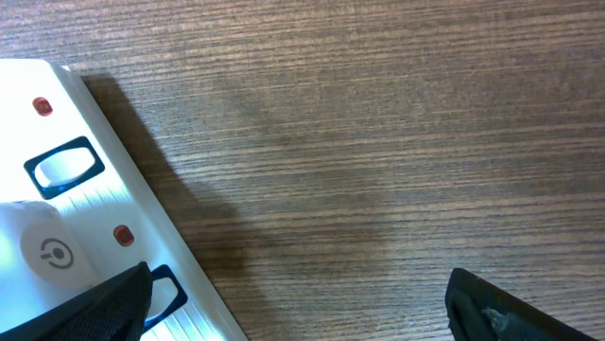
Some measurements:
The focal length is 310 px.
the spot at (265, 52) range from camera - 0.130 metres
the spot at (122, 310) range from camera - 0.080 metres
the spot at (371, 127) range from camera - 0.128 metres
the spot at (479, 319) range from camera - 0.079 metres
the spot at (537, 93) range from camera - 0.128 metres
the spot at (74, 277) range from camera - 0.079 metres
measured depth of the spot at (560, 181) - 0.126 metres
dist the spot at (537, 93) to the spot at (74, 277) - 0.177 metres
